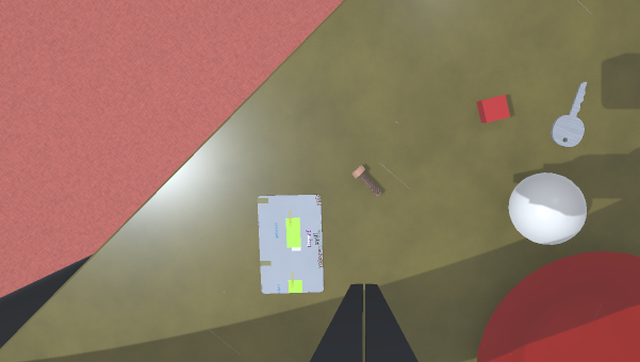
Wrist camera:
Question: Please tell me the depth of the card near <291, 244> as seen from the camera. Measure in cm.
Answer: 36.3 cm

Question: Please tell me the depth of the spot at <618, 87> as seen from the camera. Measure in cm.
Answer: 31.9 cm

Question: Please tell me the depth of the ball near <547, 209> as seen from the camera. Measure in cm.
Answer: 28.5 cm

Question: Please tell me the depth of the bolt near <365, 179> as seen from the camera. Measure in cm.
Answer: 34.2 cm

Question: Please tell me the depth of the block near <493, 109> as seen from the camera. Measure in cm.
Answer: 31.7 cm

Question: Please tell me the depth of the plate near <596, 345> as seen from the camera. Measure in cm.
Answer: 34.4 cm

Question: If you measured straight from the bolt near <365, 179> to the plate near <596, 345> with a ruler, what would you get (cm)?
Answer: 25.3 cm

Question: Find the distance between the key near <570, 122> and the camera. Measure in cm.
Answer: 32.3 cm

